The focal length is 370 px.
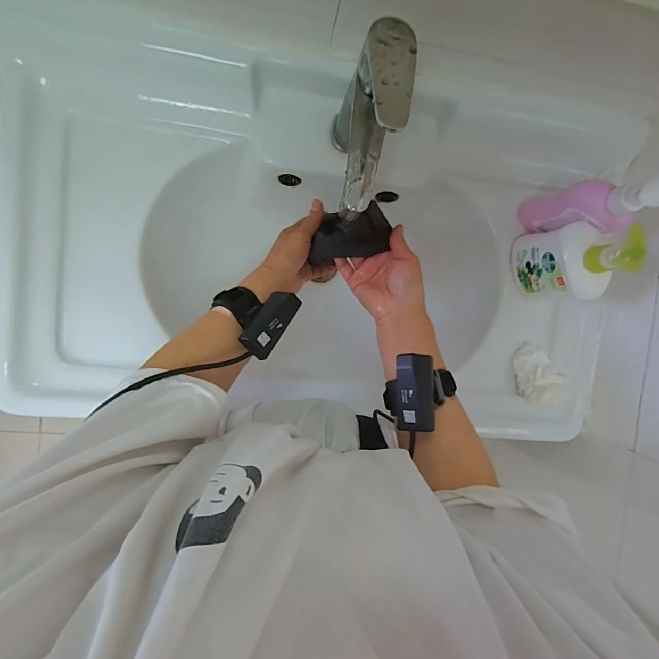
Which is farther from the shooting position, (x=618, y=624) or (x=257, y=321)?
(x=257, y=321)

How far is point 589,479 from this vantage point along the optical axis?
53.1cm

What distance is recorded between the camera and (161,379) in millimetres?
306

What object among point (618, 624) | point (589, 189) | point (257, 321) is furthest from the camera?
point (589, 189)

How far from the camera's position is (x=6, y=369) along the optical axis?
17.08 inches

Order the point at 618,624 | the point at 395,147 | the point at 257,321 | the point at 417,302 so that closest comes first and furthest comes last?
the point at 618,624 → the point at 257,321 → the point at 417,302 → the point at 395,147

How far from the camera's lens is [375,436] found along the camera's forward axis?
418 millimetres

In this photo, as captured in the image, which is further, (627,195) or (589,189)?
(589,189)

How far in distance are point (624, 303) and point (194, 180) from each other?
616 mm

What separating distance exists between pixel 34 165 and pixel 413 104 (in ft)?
1.526

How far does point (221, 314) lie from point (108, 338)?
215 millimetres

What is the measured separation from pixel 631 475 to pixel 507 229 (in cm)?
36.8

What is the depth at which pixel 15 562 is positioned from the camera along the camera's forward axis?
0.540ft

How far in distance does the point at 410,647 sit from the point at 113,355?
0.464m

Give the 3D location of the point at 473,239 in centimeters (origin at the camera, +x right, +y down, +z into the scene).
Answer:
(21.2, -13.3, 54.8)

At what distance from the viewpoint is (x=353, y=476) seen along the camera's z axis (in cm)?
27.9

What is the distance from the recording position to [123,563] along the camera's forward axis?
6.50 inches

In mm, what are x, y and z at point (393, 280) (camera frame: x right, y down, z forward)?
(69, -53, 405)

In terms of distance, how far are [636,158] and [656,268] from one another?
0.159 meters

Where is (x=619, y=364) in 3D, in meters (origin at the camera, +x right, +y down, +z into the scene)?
(0.401, 0.049, 0.515)

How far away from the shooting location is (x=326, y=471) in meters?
0.284

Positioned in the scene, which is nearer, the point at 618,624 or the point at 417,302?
the point at 618,624

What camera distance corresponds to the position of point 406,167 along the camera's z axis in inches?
20.64
